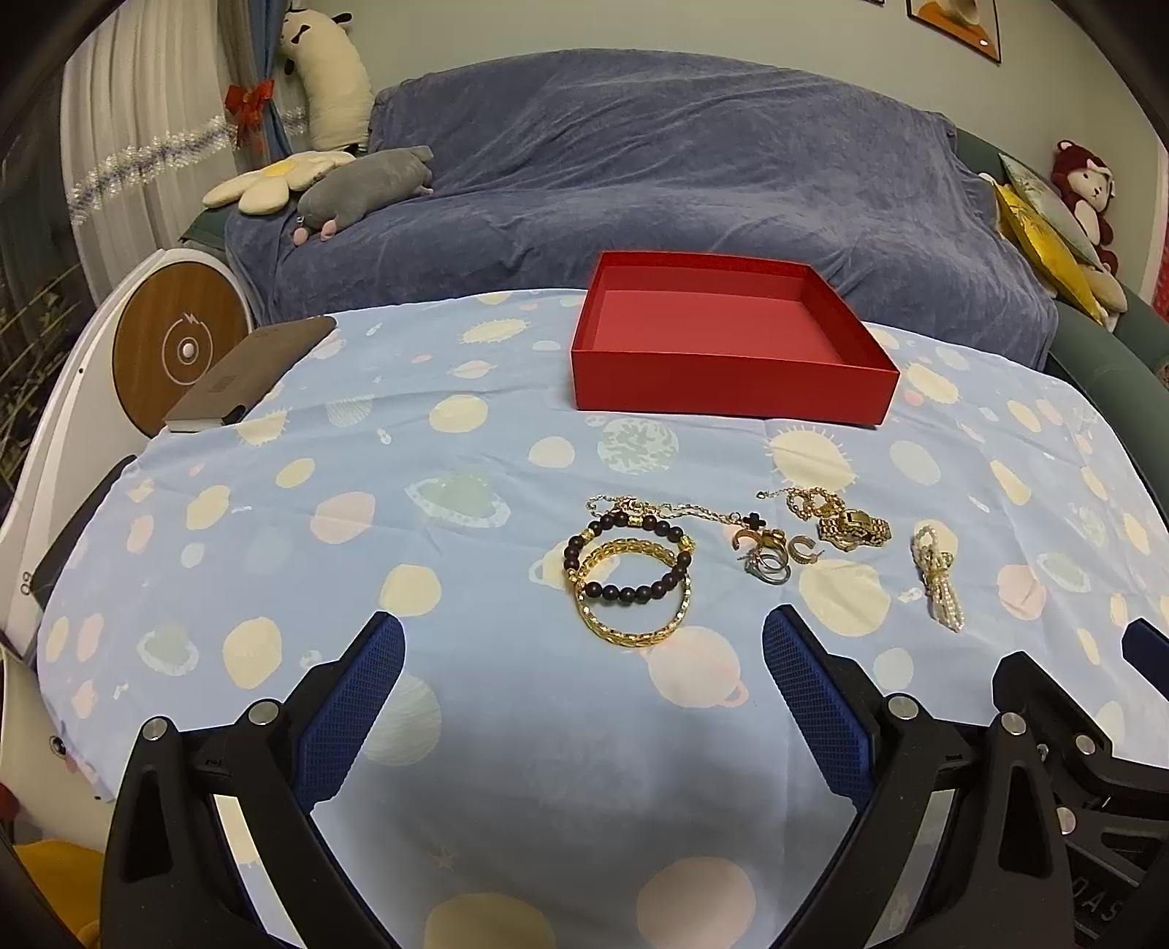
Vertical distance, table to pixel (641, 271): 22 millimetres
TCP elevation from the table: 76 millimetres
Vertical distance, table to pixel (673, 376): 30 millimetres
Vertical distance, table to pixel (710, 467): 0 millimetres
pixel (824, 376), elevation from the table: 40 millimetres
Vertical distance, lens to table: 195 millimetres
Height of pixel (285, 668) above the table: 0 millimetres
